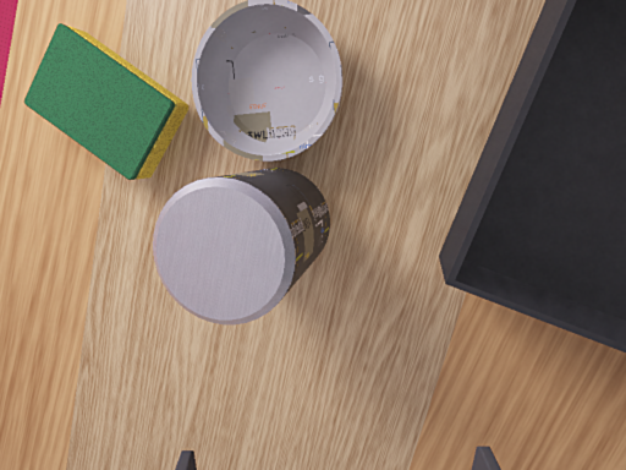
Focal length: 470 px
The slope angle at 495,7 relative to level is 0 degrees.
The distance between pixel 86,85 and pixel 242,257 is 185 millimeters.
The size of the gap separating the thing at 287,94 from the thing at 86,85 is 18 millimeters.
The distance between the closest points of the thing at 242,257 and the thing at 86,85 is 59 millimeters.
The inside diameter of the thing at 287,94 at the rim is 88 millimeters.
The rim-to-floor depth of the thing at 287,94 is 26 millimeters.
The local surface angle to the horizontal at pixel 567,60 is 0 degrees.
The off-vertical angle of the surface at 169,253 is 90 degrees.
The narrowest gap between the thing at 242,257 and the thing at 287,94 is 5 millimeters.
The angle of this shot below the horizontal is 74 degrees.
